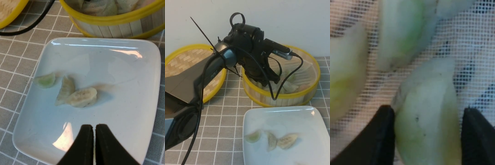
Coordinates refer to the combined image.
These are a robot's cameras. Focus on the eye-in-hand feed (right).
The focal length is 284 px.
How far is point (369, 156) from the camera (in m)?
0.078
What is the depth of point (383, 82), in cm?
12.1
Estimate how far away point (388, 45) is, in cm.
11.2
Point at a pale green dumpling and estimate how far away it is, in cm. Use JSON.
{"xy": [426, 89], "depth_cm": 10.3}
